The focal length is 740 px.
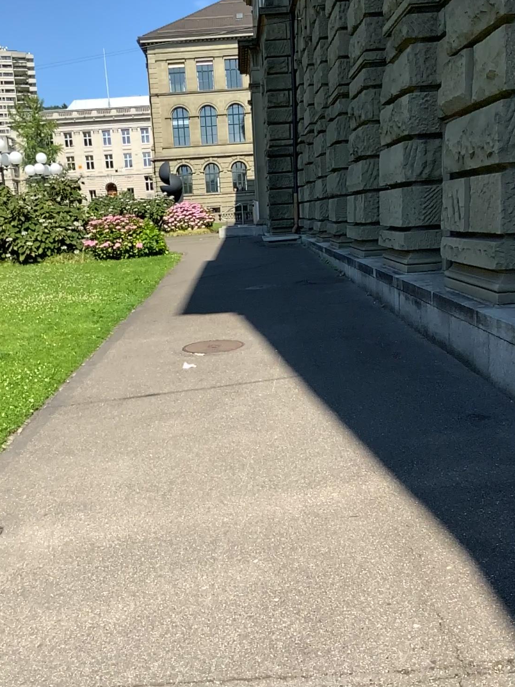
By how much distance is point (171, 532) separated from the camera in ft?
11.4

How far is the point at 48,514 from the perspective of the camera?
12.4 feet

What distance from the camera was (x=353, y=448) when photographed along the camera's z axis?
4.46 metres

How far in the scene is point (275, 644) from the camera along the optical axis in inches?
99.2

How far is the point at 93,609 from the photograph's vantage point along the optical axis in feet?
9.28

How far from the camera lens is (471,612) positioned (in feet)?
8.54

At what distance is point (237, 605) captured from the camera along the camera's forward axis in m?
2.79

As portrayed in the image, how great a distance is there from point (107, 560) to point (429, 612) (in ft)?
4.61

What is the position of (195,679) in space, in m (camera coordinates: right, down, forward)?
(-0.20, 1.08, 2.35)

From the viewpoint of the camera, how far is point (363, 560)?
3078 mm

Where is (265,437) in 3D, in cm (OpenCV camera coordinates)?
(5, 60, 470)

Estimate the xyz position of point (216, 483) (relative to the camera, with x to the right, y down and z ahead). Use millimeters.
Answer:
(-225, 766, 4048)

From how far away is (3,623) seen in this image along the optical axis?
278 centimetres
